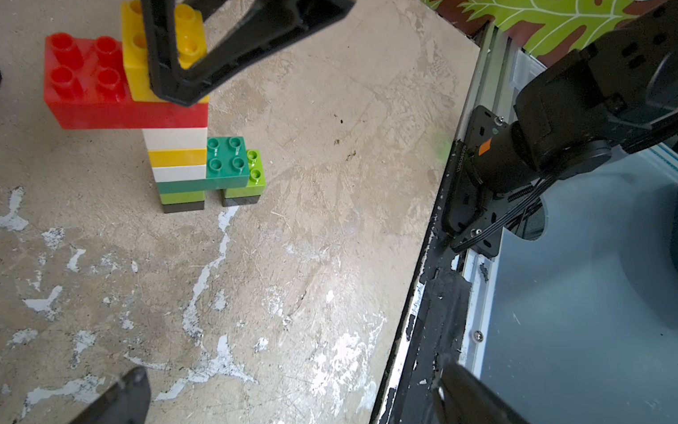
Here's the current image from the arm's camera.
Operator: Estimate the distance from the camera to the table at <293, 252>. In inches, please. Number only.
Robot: 10.6
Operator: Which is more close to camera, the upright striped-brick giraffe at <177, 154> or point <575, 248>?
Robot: upright striped-brick giraffe at <177, 154>
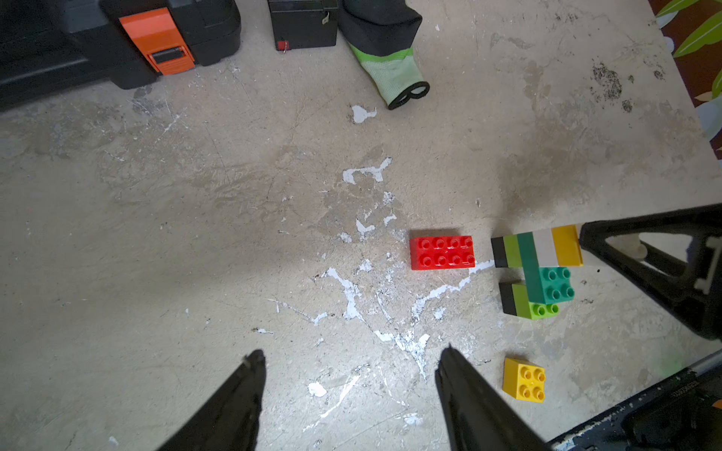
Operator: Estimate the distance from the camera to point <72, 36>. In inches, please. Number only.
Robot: 7.3
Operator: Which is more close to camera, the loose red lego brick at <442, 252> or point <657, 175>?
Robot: loose red lego brick at <442, 252>
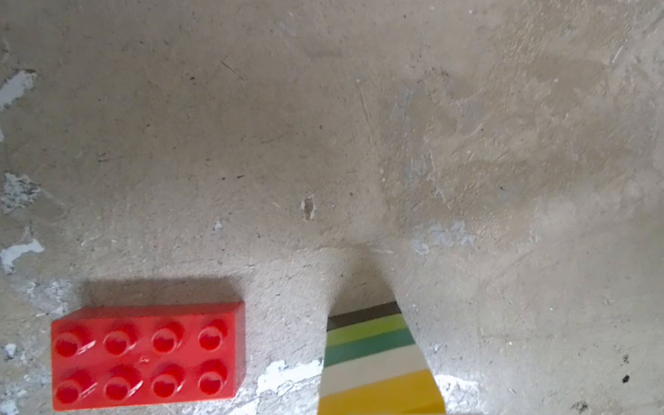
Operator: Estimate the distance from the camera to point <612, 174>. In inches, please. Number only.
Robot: 7.7
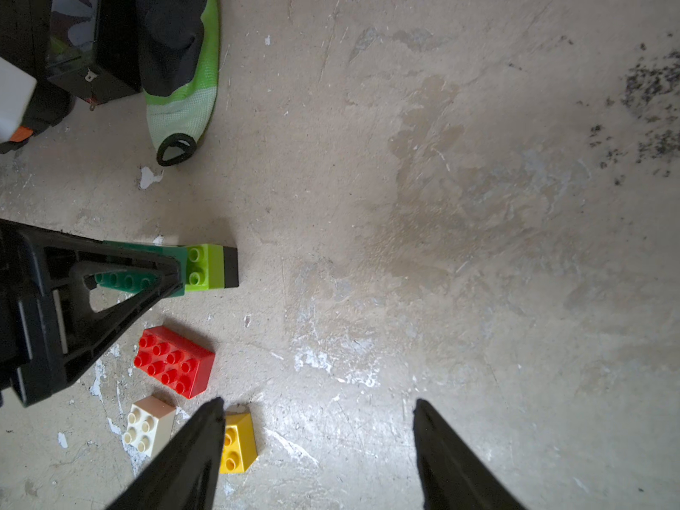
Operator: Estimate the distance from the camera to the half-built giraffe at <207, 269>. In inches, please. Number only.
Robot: 7.9
